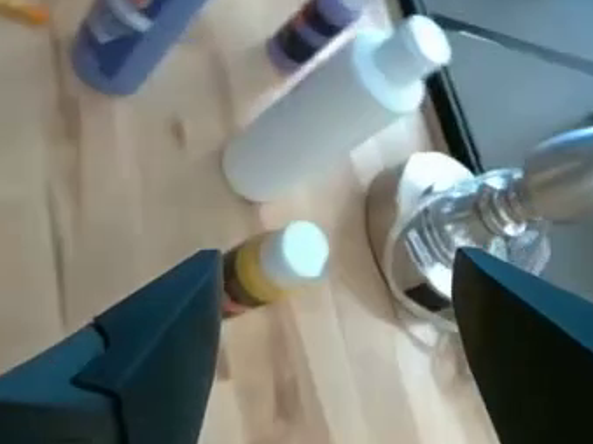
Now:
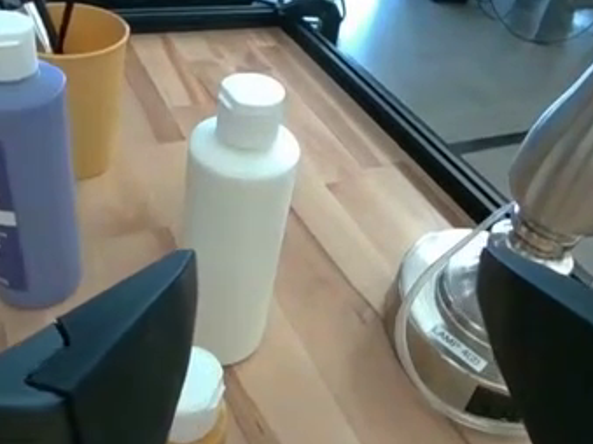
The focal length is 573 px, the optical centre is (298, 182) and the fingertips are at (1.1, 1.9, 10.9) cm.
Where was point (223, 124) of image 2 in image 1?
[389, 52]
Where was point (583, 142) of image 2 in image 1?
out of view
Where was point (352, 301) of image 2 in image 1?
[347, 174]
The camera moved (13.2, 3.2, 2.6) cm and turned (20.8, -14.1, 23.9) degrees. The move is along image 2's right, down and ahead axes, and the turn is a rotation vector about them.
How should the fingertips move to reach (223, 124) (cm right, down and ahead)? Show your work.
Same point in image 1: (389, 52)
Lens distortion: small
Without the rotation = (389, 52) rotated by (-20.8, 14.1, -23.9) degrees = (514, 199)
Shift in x = 514 - 223 = 291 px
Pixels from centre = 514 - 298 = 216 px
Depth = (focal length * move right - pixels from centre * move ahead) / shift = (573 * 13.2 - 216 * 2.6) / 291 = (7563.6 - 561.6) / 291 = 7002 / 291 = 24.1 cm
Right of the camera = (x - centre x) * depth / focal length = (223 - 298) * 24.1 / 573 = -3.2 cm
Down from the camera = (y - centre y) * depth / focal length = (124 - 182) * 24.1 / 573 = -2.4 cm
Offset = (right, down, depth) - fingertips = (-3.2, -2.4, 24.1) - (1.1, 1.9, 10.9) = (-4.3, -4.3, 13.2) cm
If I closed now, would that point be between the fingertips? no
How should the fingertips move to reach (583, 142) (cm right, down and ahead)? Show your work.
Same point in image 1: out of view, so can't triangulate
Estimated depth ~ 25.5 cm
Right of the camera = (x - centre x) * depth / focal length = (583 - 298) * 25.5 / 573 = 12.7 cm
Down from the camera = (y - centre y) * depth / focal length = (142 - 182) * 25.5 / 573 = -1.8 cm
Offset = (right, down, depth) - fingertips = (12.7, -1.8, 25.5) - (1.1, 1.9, 10.9) = (11.6, -3.7, 14.6) cm
If I closed now, would that point be between the fingertips? no
